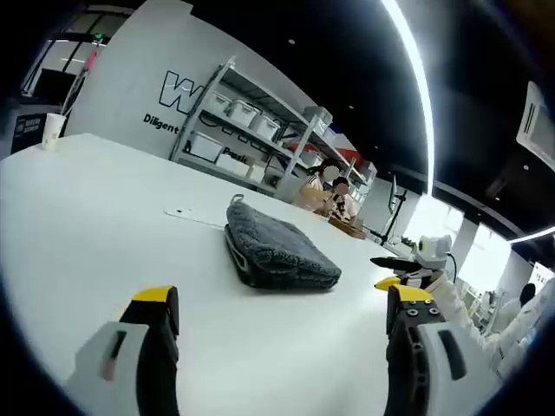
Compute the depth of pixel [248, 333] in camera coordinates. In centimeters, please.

14.2

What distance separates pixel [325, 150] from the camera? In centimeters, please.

342.9

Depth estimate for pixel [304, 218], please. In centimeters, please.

100.1

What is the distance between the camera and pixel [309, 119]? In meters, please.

2.754

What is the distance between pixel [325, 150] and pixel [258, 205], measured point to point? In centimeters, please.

306.4

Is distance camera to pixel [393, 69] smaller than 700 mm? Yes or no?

no

